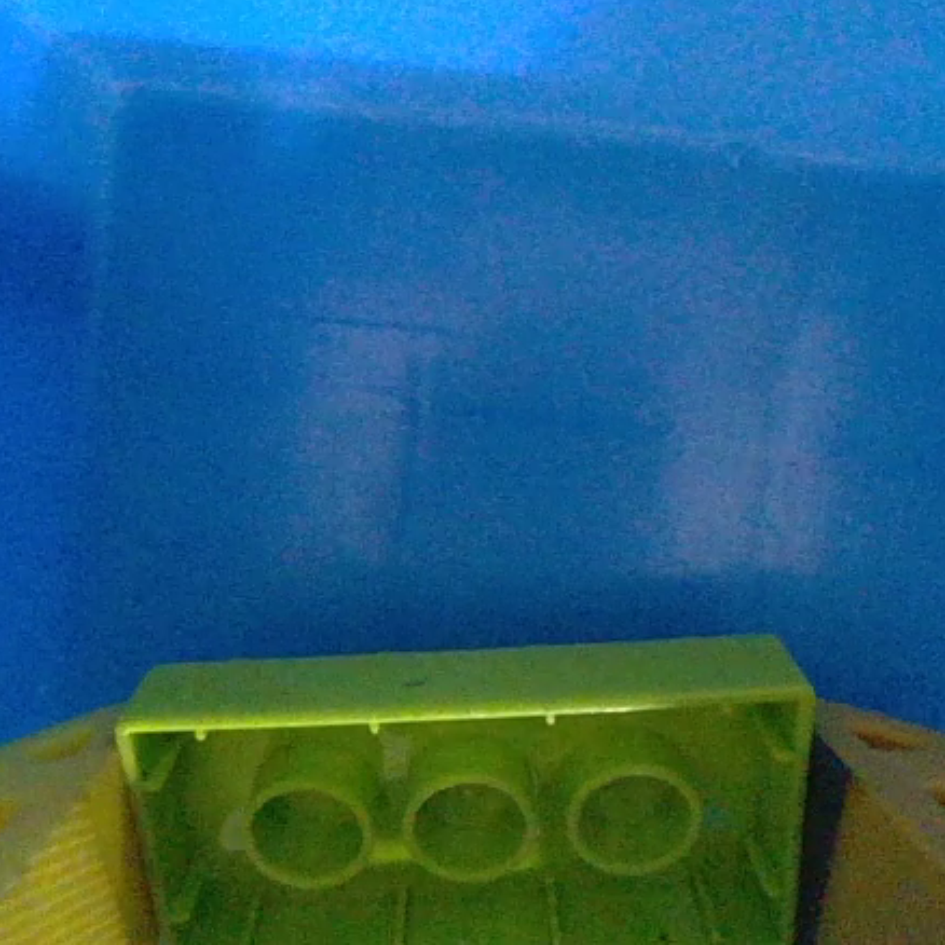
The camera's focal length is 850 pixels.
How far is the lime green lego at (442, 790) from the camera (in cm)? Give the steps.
Physical size ≈ 6.4 cm
Endpoints: (132, 790), (803, 790)
Size in the image = 803 − 132 = 671 px
Distance from the camera = focal length × physical size ÷ size in the image = 850 × 6.4 ÷ 671 = 8.1 cm
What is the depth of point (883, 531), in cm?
9.7
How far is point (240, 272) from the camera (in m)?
0.102
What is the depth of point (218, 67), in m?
0.096
